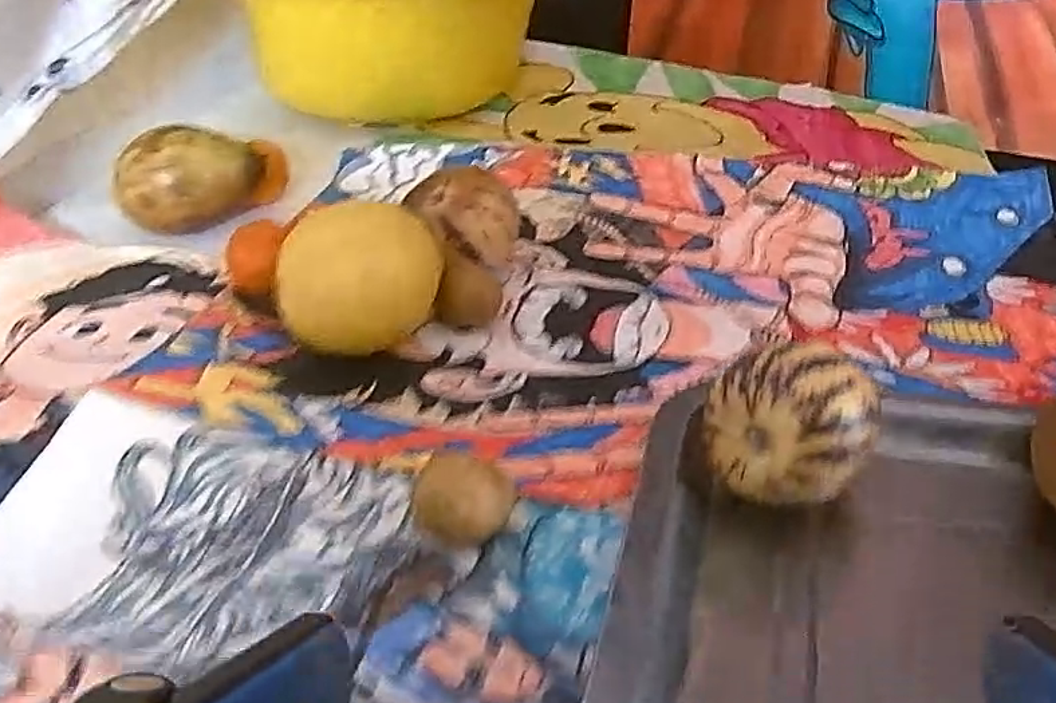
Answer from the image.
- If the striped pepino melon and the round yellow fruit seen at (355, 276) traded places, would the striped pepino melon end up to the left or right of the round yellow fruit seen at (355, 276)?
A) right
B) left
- B
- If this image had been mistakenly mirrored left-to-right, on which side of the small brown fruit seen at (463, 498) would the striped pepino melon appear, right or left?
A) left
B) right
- A
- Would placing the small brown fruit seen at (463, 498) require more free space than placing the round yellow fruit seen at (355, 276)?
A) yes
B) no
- B
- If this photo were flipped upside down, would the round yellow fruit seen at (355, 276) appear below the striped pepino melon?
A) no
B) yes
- B
